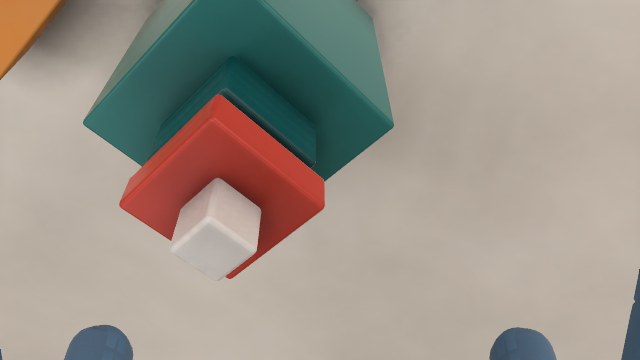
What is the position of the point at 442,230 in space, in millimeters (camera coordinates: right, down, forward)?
(98, 40, 475)

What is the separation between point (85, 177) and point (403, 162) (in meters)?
0.24

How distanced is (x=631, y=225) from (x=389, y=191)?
7.78 inches

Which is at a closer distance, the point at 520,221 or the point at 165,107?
the point at 165,107

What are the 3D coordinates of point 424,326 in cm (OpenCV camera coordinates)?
(9.5, 13.4, 54.3)

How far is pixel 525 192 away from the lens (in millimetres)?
453

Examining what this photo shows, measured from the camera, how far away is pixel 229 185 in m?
0.21

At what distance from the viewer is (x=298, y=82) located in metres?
0.25

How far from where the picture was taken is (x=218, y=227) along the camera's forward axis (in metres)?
0.19

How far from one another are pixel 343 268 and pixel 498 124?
0.17 m

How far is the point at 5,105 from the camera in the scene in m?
0.41

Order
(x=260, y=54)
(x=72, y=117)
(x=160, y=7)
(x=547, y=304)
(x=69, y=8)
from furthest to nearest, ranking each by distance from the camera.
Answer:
(x=547, y=304), (x=72, y=117), (x=69, y=8), (x=160, y=7), (x=260, y=54)

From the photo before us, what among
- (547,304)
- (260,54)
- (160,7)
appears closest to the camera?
(260,54)

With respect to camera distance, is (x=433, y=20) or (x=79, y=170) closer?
(x=433, y=20)

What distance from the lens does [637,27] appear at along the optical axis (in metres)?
0.38

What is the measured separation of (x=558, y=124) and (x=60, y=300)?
1.420 ft

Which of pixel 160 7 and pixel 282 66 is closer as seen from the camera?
pixel 282 66

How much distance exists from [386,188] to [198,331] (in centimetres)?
23.0

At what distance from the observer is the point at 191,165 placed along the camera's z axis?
208mm

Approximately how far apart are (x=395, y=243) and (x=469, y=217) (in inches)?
2.45

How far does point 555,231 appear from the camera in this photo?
1.561 feet

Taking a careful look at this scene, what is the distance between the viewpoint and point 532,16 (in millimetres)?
371

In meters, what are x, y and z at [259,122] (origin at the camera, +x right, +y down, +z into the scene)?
(-0.023, -0.022, 0.230)
